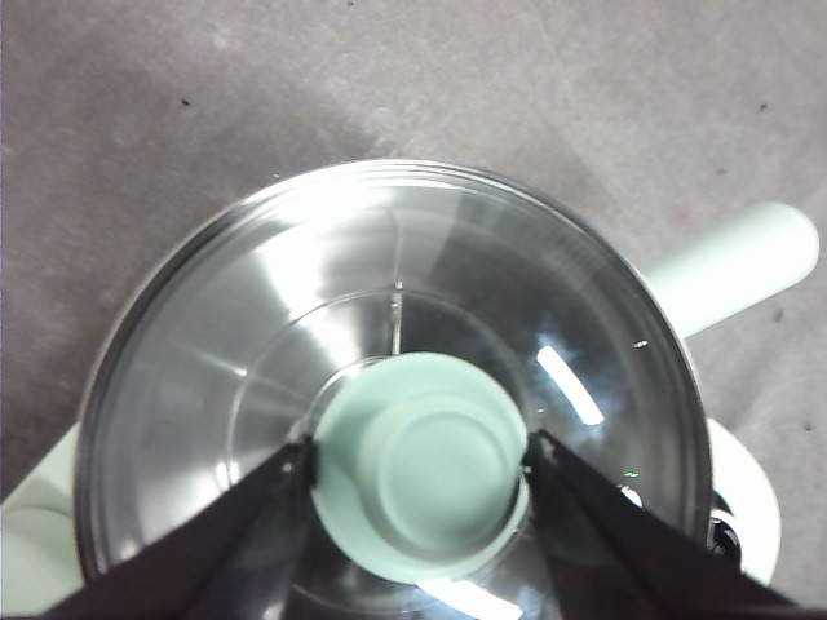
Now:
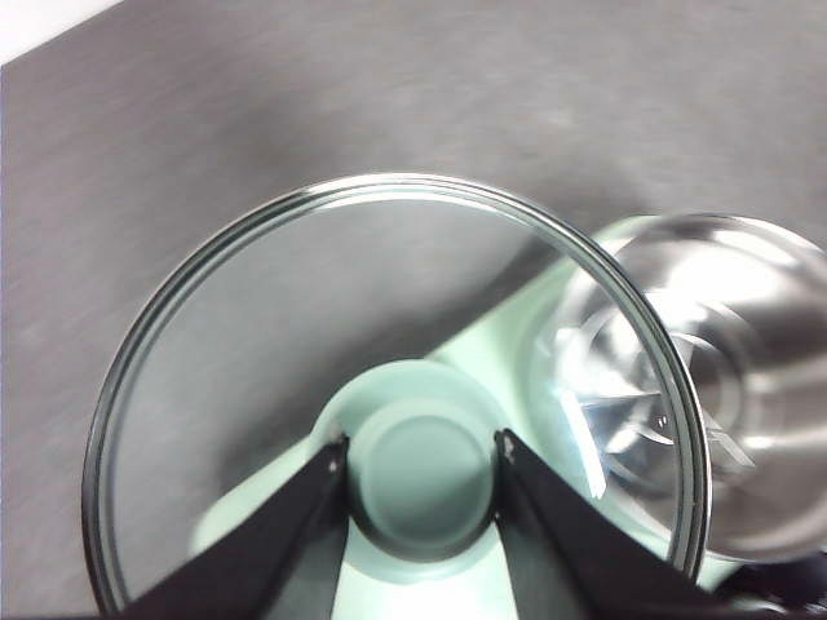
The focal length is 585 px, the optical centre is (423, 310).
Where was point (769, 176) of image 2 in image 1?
[514, 65]
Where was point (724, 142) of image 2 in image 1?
[447, 30]
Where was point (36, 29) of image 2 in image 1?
out of view
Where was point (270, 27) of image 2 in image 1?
out of view
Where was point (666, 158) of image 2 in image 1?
[373, 69]
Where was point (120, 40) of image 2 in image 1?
out of view
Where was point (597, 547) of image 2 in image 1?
on the gripper
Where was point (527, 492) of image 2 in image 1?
on the gripper
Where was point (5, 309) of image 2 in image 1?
out of view
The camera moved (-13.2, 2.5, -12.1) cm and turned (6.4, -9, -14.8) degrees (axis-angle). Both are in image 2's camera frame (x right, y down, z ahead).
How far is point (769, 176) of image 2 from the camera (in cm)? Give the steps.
In image 1: (514, 65)
Lens distortion: small
Without the rotation = (514, 65) rotated by (-6.4, 9, 14.8) degrees = (658, 172)
Parallax in x = 658 − 769 = -111 px
Pixels from centre = 658 − 423 = 235 px
Depth = (focal length × move right − pixels from centre × move ahead) ÷ parallax = (585 × (-13.2) − 235 × (-12.1)) ÷ (-111) = (-7722 − (-2843.5)) ÷ (-111) = -4878.5 ÷ (-111) = 44.0 cm
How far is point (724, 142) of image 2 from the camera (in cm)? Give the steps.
In image 1: (447, 30)
Lens distortion: small
Without the rotation = (447, 30) rotated by (-6.4, 9, 14.8) degrees = (598, 126)
Parallax in x = 598 − 724 = -126 px
Pixels from centre = 598 − 423 = 175 px
Depth = (focal length × move right − pixels from centre × move ahead) ÷ parallax = (585 × (-13.2) − 175 × (-12.1)) ÷ (-126) = (-7722 − (-2117.5)) ÷ (-126) = -5604.5 ÷ (-126) = 44.5 cm
